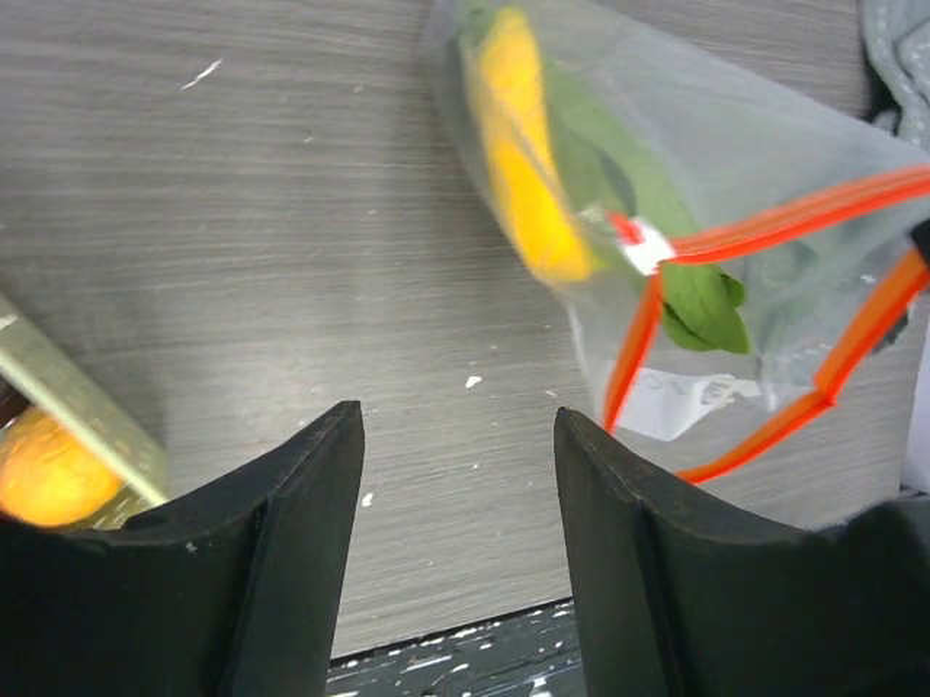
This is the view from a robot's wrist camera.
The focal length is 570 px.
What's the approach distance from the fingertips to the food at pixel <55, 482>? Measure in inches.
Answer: 1.3 inches
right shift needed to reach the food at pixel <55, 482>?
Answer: No
